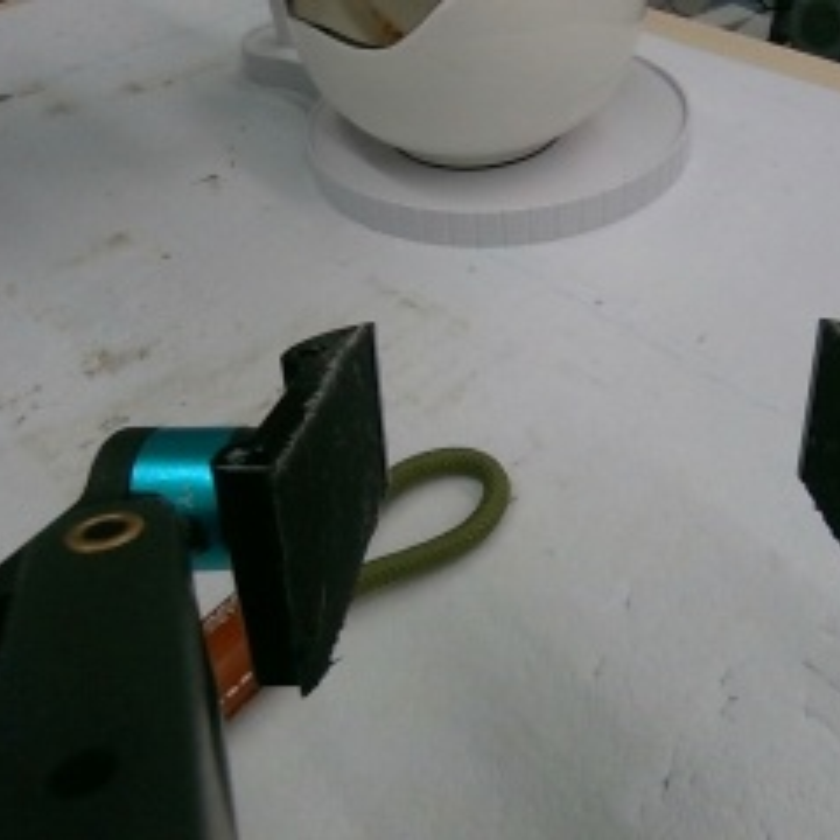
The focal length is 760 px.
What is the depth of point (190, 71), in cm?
41.2
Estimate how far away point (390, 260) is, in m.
0.28
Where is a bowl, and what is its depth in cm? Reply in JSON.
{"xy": [467, 78], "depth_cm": 25.1}
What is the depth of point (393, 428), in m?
0.23
